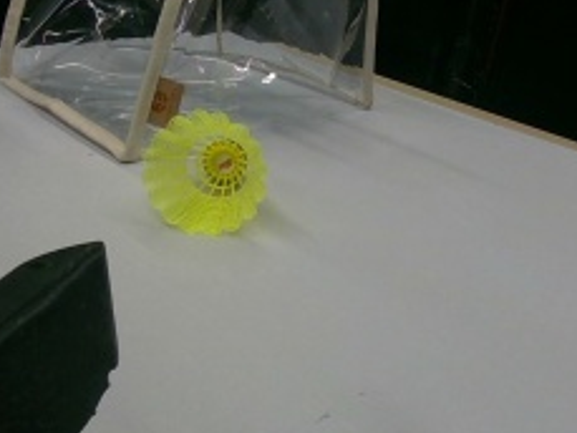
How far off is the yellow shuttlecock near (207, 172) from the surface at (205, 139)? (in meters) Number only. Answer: 0.017
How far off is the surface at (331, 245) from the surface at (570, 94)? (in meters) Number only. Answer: 1.736
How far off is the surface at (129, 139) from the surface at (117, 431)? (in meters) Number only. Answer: 0.220
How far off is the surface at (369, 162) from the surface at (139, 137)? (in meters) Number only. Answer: 0.160
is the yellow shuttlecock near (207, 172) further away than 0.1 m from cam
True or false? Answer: True
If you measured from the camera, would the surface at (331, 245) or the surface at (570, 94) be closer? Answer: surface at (331, 245)
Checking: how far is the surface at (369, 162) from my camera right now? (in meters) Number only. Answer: 0.402
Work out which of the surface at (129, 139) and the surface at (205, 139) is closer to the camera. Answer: surface at (205, 139)
